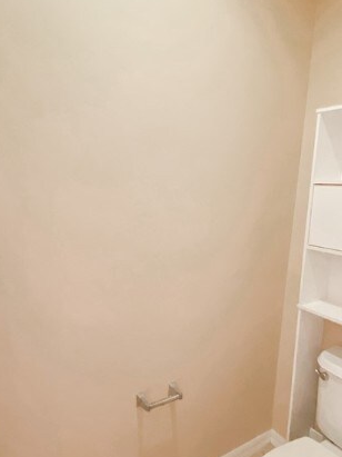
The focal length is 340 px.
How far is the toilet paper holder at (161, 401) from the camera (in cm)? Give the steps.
Edge pixels: (136, 405), (181, 390)
Real span ~ 20.1 cm
Span in pixels = sqrt((181 - 136)**2 + (405 - 390)**2) = 47 px
Distance = focal length * real span / span in pixels = 340 * 20.1 / 47 = 145.4 cm
